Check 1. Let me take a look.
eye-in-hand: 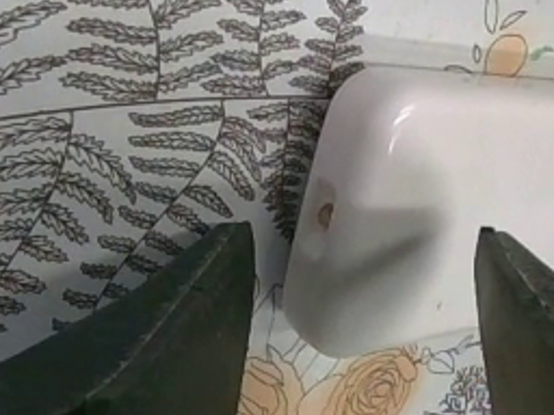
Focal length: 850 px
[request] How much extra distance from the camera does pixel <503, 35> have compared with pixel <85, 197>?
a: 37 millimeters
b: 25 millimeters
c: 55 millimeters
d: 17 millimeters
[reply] a
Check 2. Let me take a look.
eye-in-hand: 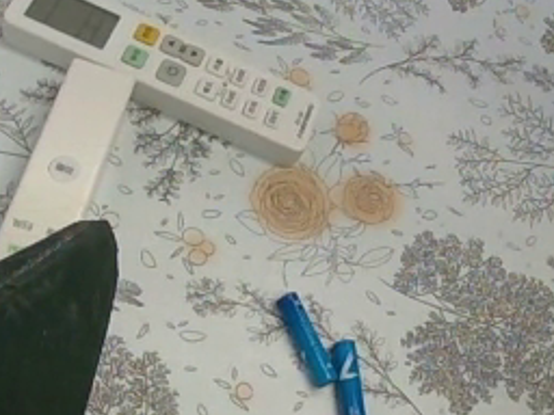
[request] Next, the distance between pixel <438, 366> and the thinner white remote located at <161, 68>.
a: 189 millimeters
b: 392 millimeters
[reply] a
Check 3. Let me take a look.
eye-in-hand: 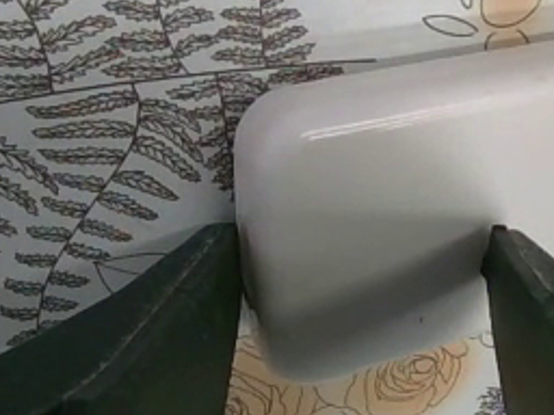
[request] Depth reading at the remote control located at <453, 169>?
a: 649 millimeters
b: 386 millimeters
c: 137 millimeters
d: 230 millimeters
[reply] c
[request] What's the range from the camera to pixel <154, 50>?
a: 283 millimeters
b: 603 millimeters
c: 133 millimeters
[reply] c
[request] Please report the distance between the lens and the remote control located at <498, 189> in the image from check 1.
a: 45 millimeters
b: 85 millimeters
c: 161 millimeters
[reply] c
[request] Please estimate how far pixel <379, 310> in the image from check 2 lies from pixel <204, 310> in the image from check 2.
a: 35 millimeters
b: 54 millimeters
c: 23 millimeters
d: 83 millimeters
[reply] d
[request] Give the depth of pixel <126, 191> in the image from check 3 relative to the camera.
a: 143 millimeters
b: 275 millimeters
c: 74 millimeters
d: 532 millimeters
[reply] a
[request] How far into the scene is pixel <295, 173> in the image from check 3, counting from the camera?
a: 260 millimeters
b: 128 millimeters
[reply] b
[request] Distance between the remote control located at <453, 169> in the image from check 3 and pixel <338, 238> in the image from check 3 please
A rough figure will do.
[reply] 22 millimeters
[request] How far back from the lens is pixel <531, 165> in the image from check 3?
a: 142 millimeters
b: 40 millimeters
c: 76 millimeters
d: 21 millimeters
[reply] a
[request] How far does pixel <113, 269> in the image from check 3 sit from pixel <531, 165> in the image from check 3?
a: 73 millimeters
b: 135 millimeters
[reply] a
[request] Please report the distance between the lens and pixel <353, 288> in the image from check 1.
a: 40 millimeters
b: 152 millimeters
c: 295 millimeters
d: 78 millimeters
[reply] b
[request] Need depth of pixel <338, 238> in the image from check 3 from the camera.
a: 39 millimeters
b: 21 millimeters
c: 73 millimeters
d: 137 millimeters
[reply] d
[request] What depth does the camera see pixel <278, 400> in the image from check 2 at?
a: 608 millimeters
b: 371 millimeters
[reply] b
